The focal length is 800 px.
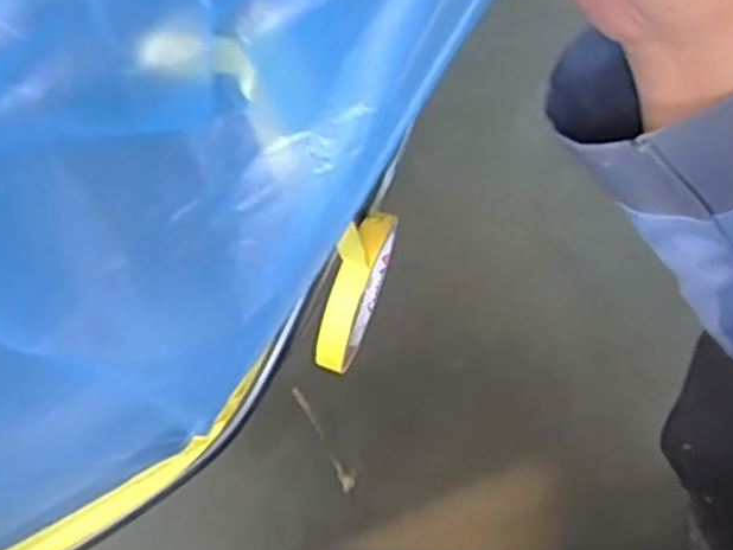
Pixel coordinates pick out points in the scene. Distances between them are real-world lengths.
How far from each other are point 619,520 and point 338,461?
27.4 cm

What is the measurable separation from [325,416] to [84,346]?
1.910 ft

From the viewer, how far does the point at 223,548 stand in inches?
30.22

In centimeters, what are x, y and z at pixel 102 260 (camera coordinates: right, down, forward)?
(-7.4, -0.4, 22.4)

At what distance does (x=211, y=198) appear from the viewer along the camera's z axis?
0.24 m

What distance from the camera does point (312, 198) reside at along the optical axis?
0.25m

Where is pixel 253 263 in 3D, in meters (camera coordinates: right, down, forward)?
(-0.037, -0.004, 0.259)

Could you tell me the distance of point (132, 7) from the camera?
0.17 metres

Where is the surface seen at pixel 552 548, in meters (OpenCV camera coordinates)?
(0.177, 0.261, 0.761)

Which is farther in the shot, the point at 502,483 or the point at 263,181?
the point at 502,483

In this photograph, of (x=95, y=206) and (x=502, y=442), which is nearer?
(x=95, y=206)

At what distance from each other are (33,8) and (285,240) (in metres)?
0.12

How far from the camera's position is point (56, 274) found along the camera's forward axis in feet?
0.71

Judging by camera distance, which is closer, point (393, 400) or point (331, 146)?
point (331, 146)

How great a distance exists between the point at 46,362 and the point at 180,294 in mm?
45

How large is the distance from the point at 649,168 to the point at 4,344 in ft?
0.72

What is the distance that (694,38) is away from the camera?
0.24 metres

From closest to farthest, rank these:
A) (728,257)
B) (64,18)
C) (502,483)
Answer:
(64,18) → (728,257) → (502,483)

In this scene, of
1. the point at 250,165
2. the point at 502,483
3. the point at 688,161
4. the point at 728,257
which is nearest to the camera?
the point at 250,165

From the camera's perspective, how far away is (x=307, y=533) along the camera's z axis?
0.78 m

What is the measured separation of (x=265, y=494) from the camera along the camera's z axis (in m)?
0.78

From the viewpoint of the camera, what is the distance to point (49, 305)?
0.22 metres

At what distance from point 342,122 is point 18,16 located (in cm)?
10.2
